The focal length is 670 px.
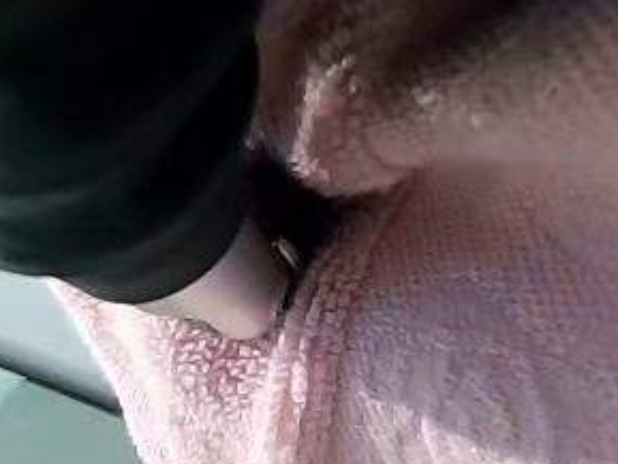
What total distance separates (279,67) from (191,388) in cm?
5.3

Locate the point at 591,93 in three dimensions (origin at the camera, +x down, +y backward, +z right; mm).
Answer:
(-18, -92, 37)

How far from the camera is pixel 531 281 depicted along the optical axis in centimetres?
9.7

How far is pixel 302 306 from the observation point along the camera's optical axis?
0.316ft

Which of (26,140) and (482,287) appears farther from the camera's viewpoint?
(482,287)

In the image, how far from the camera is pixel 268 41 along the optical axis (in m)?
0.09

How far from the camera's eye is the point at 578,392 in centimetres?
9.8

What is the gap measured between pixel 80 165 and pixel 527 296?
63 mm

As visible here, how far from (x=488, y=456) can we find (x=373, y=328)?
2.7 centimetres

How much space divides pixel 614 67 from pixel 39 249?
74 mm

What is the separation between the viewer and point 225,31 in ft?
0.22

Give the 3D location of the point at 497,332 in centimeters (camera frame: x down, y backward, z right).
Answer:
(1.5, -9.6, 2.7)

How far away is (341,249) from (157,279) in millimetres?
26

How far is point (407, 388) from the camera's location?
9.7 cm

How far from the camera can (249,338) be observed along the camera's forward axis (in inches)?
3.97

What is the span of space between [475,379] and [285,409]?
29 mm

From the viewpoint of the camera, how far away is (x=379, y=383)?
97 millimetres

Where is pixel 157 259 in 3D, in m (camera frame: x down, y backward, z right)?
(0.003, -0.080, -0.018)

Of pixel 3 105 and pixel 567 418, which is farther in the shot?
pixel 567 418

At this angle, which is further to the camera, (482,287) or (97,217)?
(482,287)

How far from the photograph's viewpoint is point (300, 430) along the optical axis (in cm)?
10.1
